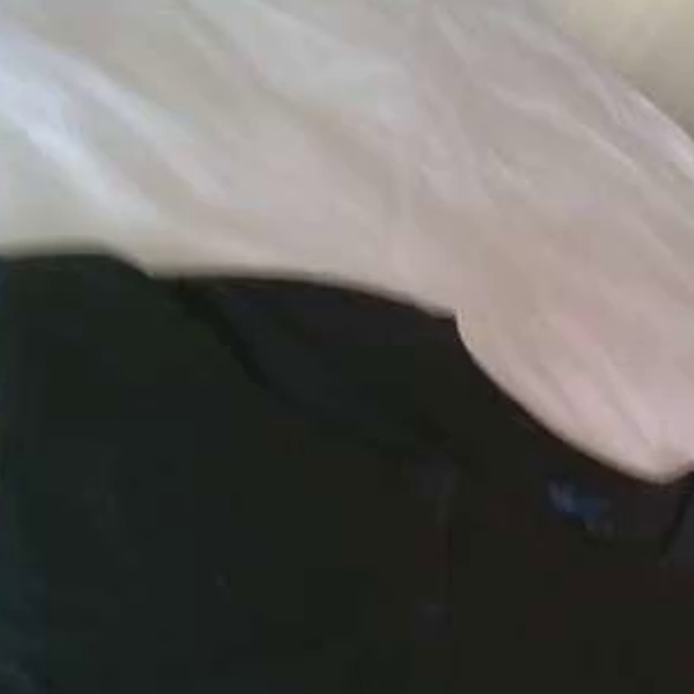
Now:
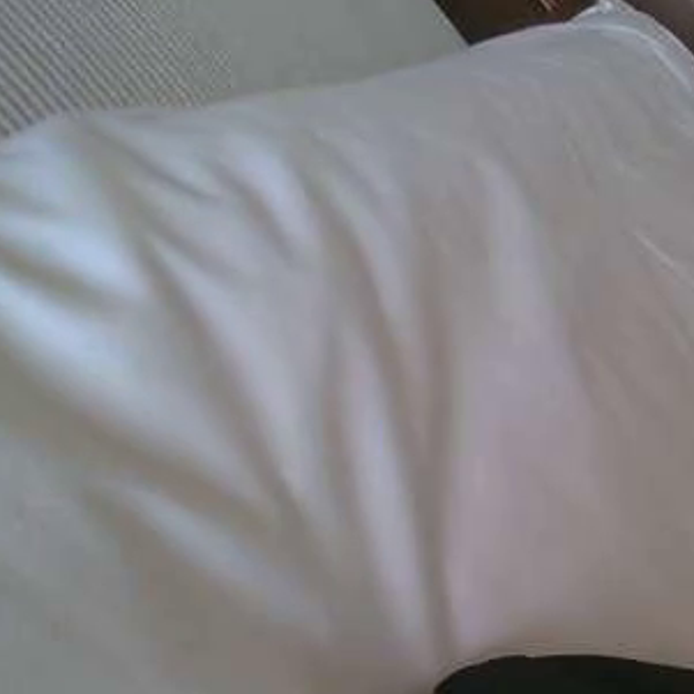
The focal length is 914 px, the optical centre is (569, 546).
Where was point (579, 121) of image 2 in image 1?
out of view
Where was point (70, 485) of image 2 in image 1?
out of view
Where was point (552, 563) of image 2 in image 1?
[15, 201]
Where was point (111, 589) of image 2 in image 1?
out of view
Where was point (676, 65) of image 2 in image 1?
out of view
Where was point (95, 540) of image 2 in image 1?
out of view
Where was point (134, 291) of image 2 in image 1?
out of view
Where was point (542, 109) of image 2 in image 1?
out of view
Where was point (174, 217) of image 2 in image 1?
out of view
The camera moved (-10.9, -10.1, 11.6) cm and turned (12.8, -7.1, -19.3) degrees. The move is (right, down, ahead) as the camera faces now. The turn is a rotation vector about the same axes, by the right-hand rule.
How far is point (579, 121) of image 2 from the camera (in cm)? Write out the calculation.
In image 1: out of view, so can't triangulate
Estimated depth ~ 57.8 cm
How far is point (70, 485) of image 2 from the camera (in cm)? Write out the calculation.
In image 1: out of view, so can't triangulate
Estimated depth ~ 14.0 cm
